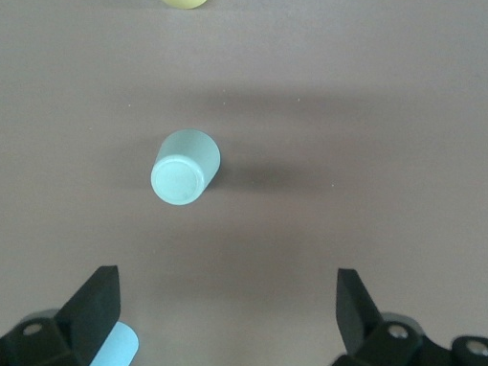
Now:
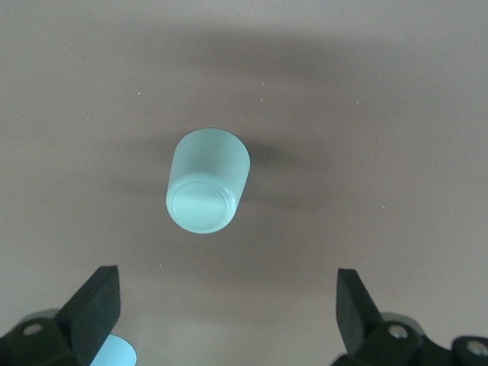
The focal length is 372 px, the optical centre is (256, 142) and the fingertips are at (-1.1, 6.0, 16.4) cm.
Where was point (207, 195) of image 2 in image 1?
[181, 172]
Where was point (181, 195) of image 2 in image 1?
[161, 173]
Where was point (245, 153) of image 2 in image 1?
[216, 146]
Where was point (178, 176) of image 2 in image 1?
[159, 159]
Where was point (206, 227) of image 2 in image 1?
[182, 199]
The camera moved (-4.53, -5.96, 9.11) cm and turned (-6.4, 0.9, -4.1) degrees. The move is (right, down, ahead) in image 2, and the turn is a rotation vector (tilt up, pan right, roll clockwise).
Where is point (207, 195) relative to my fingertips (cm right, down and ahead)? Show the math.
In image 1: (181, 172)
Lens distortion: small
Without the rotation = (181, 172) rotated by (6.4, -0.9, 4.1) degrees = (175, 125)
Parallax in y = 125 - 195 = -70 px
Pixels from centre = 125 - 142 = -17 px
Depth = (focal length * move down - pixels from centre * move ahead) / parallax = (372 * (-5.96) - (-17) * 9.11) / (-70) = (-2217.12 - (-154.87)) / (-70) = -2062.25 / (-70) = 29.5 cm
Right of the camera = (x - centre x) * depth / focal length = (207 - 256) * 29.5 / 372 = -3.9 cm
Down from the camera = (y - centre y) * depth / focal length = (195 - 142) * 29.5 / 372 = 4.2 cm
Offset = (right, down, depth) - fingertips = (-3.9, 4.2, 29.5) - (-1.1, 6.0, 16.4) = (-2.8, -1.8, 13.1) cm
If I closed now, would that point be between the fingertips? no
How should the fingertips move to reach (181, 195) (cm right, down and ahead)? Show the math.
In image 1: (161, 173)
Lens distortion: small
Without the rotation = (161, 173) rotated by (6.4, -0.9, 4.1) degrees = (154, 124)
Parallax in y = 124 - 195 = -71 px
Pixels from centre = 124 - 142 = -18 px
Depth = (focal length * move down - pixels from centre * move ahead) / parallax = (372 * (-5.96) - (-18) * 9.11) / (-71) = (-2217.12 - (-163.98)) / (-71) = -2053.14 / (-71) = 28.9 cm
Right of the camera = (x - centre x) * depth / focal length = (181 - 256) * 28.9 / 372 = -5.8 cm
Down from the camera = (y - centre y) * depth / focal length = (195 - 142) * 28.9 / 372 = 4.1 cm
Offset = (right, down, depth) - fingertips = (-5.8, 4.1, 28.9) - (-1.1, 6.0, 16.4) = (-4.7, -1.9, 12.5) cm
If I closed now, would that point be between the fingertips? no
